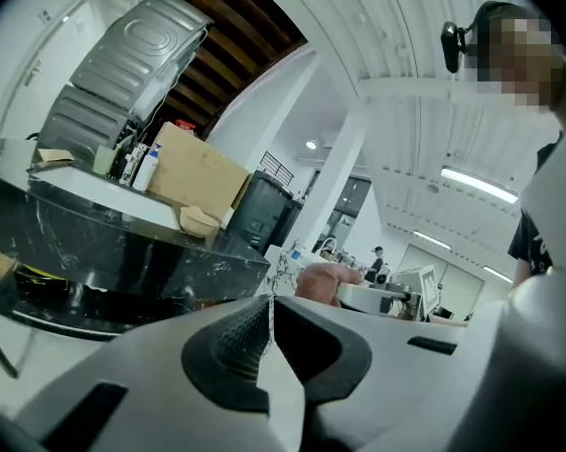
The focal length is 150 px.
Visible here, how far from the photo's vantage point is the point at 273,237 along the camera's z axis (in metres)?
1.99

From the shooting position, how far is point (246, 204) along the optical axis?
1.36m

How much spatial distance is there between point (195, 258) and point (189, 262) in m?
0.02

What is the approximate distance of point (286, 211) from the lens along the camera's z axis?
2.03 meters

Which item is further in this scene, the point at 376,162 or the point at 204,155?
the point at 376,162

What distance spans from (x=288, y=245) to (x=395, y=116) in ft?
7.39

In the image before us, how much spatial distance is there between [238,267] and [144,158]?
0.56 metres

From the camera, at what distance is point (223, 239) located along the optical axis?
19.68 inches

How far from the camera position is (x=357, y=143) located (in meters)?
1.63

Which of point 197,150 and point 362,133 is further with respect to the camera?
point 362,133

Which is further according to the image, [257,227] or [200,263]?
[257,227]

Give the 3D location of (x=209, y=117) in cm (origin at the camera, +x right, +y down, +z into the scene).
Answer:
(-108.3, -167.4, 186.8)

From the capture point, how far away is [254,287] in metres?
0.51

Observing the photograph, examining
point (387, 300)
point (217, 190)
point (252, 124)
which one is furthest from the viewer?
point (252, 124)

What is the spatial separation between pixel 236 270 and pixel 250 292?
0.14m

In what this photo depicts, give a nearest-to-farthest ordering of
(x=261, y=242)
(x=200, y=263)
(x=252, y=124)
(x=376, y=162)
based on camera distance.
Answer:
(x=200, y=263), (x=252, y=124), (x=261, y=242), (x=376, y=162)

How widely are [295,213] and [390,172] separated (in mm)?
2433

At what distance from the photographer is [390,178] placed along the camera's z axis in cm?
298.7

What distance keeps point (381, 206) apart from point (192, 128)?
16.288ft

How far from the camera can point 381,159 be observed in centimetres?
260.2

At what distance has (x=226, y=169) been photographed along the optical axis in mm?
782

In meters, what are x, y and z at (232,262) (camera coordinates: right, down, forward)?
(-0.139, 0.101, 0.399)

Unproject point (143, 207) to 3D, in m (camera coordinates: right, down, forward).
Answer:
(-0.433, -0.057, 0.364)
